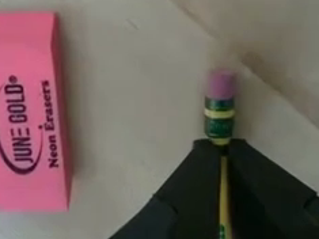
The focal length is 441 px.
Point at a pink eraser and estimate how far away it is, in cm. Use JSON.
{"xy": [22, 128], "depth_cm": 10.5}
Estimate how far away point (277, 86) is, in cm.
10.5
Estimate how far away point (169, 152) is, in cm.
11.0
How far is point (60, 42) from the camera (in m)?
0.10
